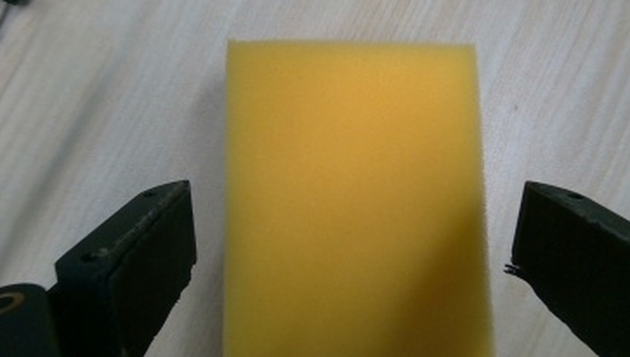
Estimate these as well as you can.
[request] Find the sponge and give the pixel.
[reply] (353, 207)
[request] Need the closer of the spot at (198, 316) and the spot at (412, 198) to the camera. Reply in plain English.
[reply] The closer one is the spot at (412, 198).
